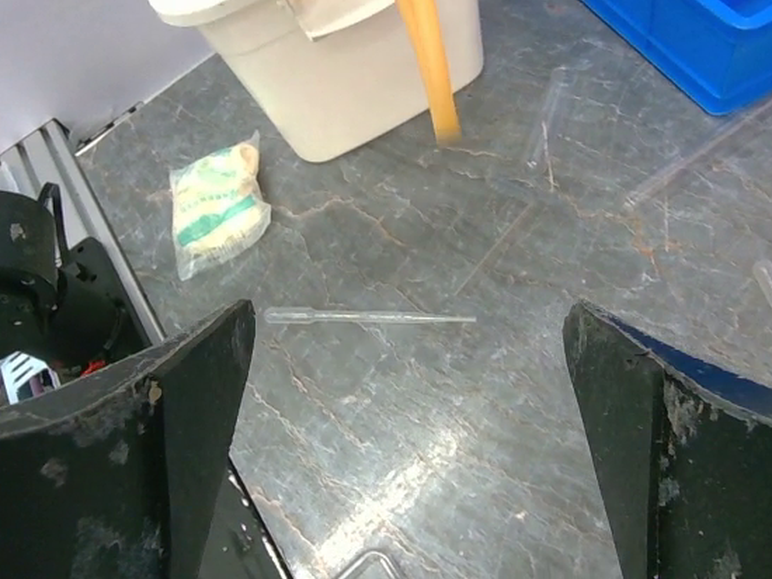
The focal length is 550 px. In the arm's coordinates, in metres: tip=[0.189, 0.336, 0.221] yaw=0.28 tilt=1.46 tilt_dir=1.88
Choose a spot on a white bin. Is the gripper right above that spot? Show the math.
White bin: at (296, 9)
Where the gripper would land: (501, 467)
Offset right in the picture ≈ -0.083 m
Offset up in the picture ≈ 0.241 m
Picture right, in the arm's axes = (cos(yaw), sin(yaw)) = (cos(0.28), sin(0.28)) = (0.961, 0.276)
Picture up, in the arm's axes = (-sin(yaw), cos(yaw)) = (-0.276, 0.961)
Move = offset right × picture right + offset up × picture up = -0.083 × (0.961, 0.276) + 0.241 × (-0.276, 0.961) = (-0.146, 0.209) m
New position = tip + move = (0.189, 0.336) + (-0.146, 0.209) = (0.043, 0.545) m
Length of the move = √((-0.146)² + 0.209²) = 0.255 m
Lined up (within 0.02 m)? 0.255 ≥ 0.02, so no
